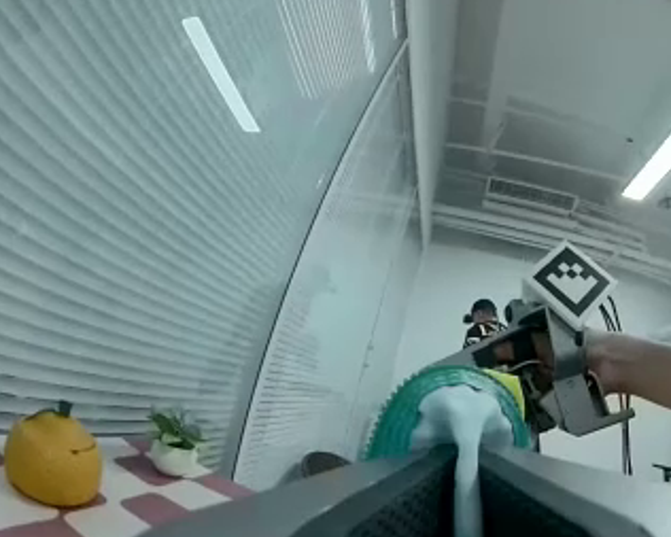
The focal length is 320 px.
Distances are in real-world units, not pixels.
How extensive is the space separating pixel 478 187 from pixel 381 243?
197.3 cm

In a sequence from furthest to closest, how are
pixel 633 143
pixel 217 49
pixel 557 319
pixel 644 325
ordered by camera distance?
pixel 644 325 > pixel 633 143 > pixel 217 49 > pixel 557 319

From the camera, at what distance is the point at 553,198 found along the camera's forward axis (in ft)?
7.914

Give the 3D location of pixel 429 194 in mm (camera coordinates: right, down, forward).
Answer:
(776, -647, 2631)

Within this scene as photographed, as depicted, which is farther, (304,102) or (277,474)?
(277,474)

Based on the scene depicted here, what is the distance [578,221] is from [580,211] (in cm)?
13.3

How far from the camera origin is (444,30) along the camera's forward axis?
165.2 cm

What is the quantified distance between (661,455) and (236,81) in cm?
386.0

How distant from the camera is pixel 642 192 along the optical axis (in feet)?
5.327

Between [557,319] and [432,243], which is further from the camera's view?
[432,243]

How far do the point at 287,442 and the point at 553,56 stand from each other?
2712 millimetres

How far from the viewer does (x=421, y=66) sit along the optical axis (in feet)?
4.754

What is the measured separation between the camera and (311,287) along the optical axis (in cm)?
102.1

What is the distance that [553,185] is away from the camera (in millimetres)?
2591

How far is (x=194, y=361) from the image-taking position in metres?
0.641

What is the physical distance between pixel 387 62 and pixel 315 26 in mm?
537

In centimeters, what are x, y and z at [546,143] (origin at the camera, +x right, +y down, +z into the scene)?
(176.7, -115.6, 229.5)

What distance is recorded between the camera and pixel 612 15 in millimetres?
1206

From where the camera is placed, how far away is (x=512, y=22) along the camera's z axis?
64.05 inches

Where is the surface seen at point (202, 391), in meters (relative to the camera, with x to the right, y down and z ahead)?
(-0.288, 0.249, 0.673)

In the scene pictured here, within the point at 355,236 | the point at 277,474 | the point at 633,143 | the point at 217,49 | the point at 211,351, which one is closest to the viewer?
the point at 217,49

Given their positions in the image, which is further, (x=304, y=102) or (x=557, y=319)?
(x=304, y=102)

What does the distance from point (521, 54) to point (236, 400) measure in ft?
8.474
